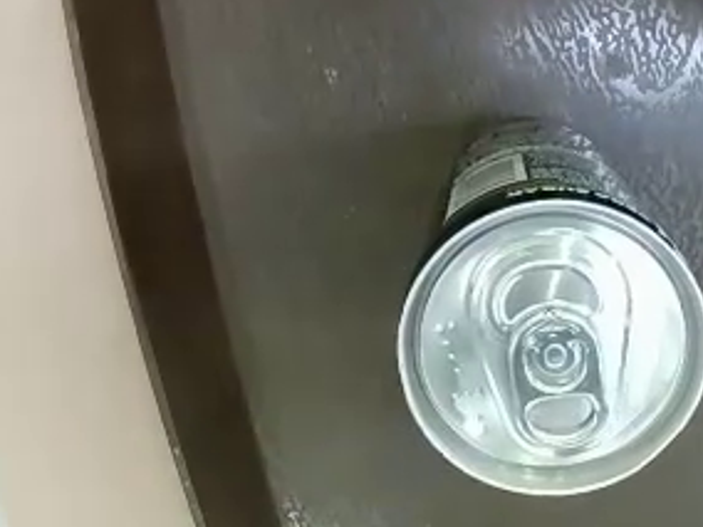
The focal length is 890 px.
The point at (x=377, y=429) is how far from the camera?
0.281 meters
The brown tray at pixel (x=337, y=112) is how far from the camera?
0.255 meters
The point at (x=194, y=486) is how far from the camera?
0.264 meters
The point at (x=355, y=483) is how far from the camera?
0.288 meters
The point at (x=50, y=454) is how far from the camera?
0.302 meters
